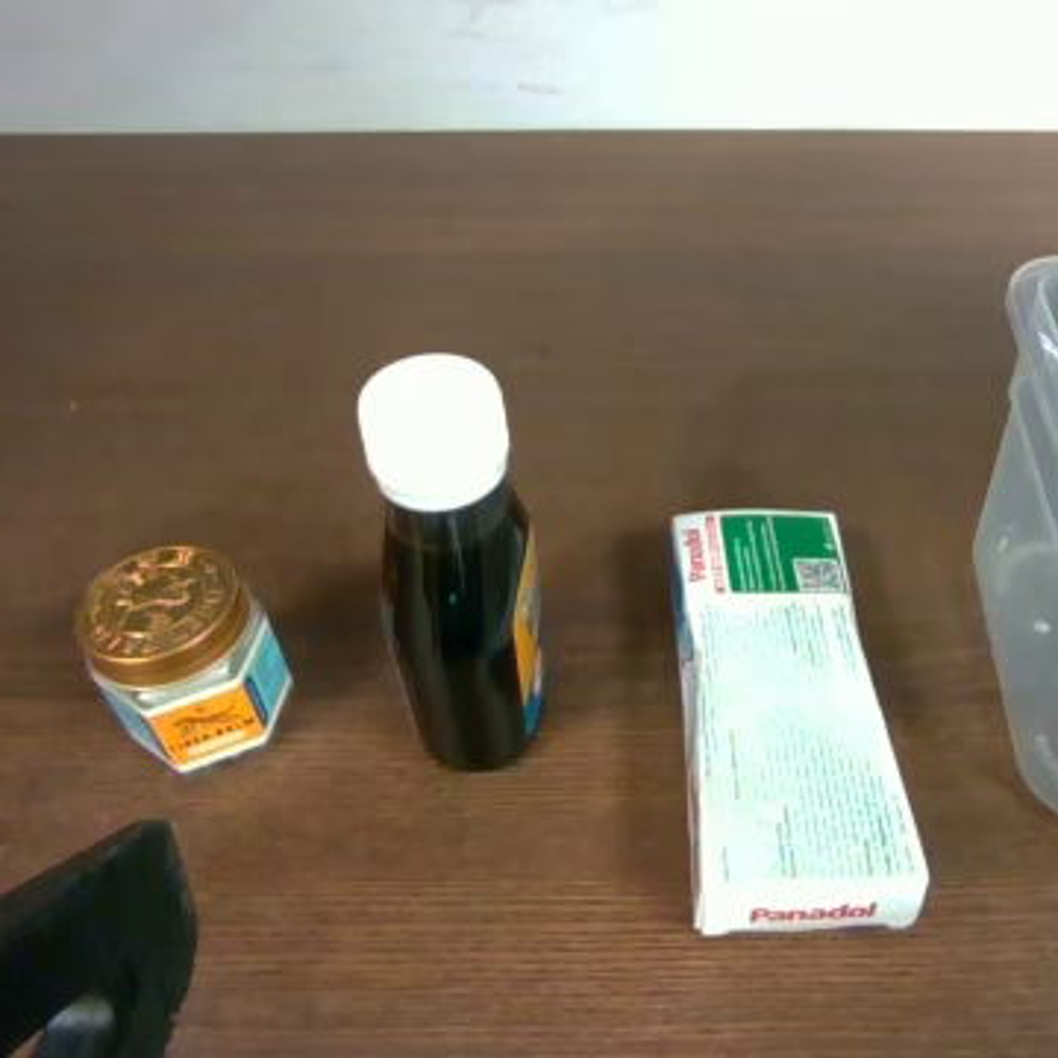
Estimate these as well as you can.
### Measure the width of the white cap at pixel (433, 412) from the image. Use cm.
2.9 cm

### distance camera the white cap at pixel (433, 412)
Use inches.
7.7 in

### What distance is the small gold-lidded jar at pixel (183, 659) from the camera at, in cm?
22.9 cm

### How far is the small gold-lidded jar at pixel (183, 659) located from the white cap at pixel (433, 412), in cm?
9.4 cm

